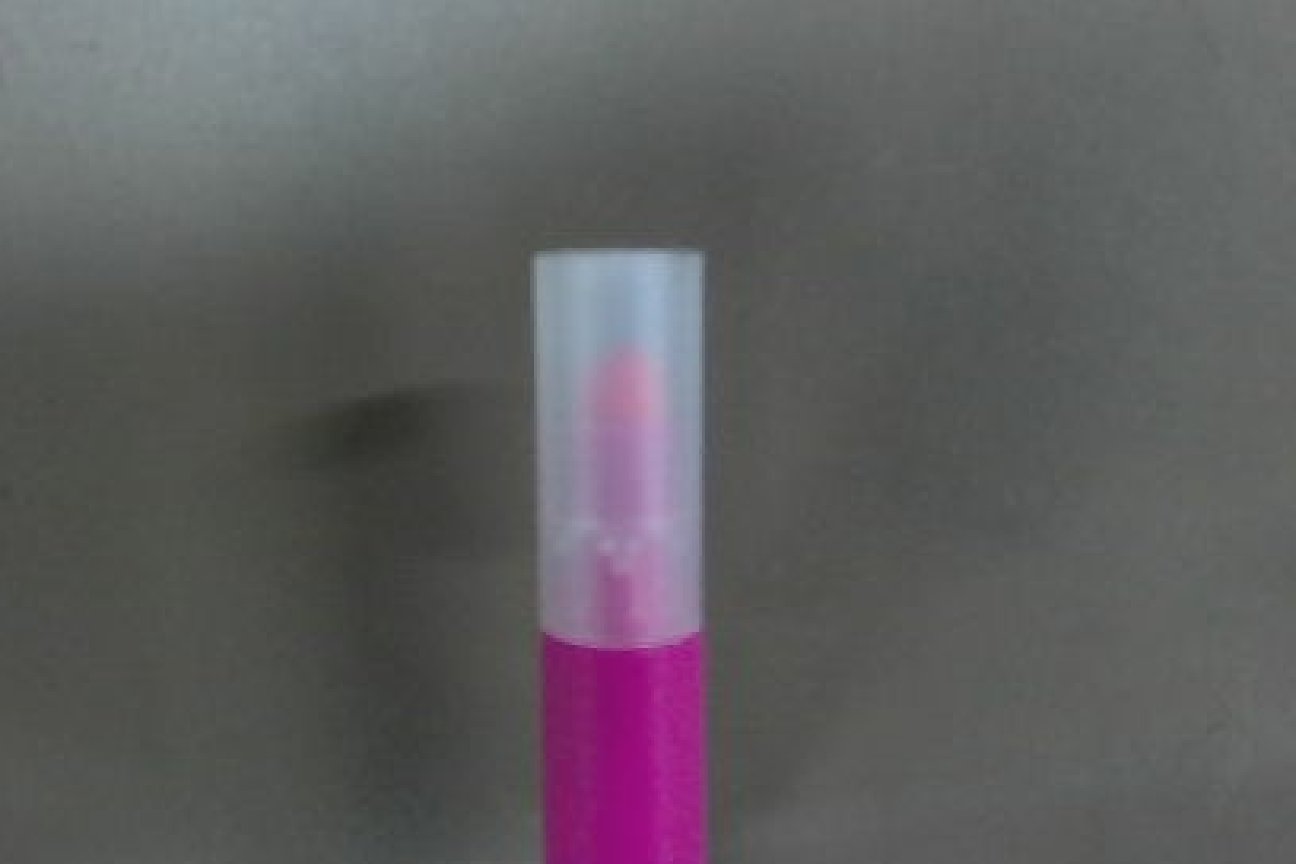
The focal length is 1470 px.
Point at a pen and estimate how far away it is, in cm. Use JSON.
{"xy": [617, 309], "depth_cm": 14.2}
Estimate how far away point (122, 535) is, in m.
0.175
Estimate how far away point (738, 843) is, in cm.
17.5
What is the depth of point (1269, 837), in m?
0.173
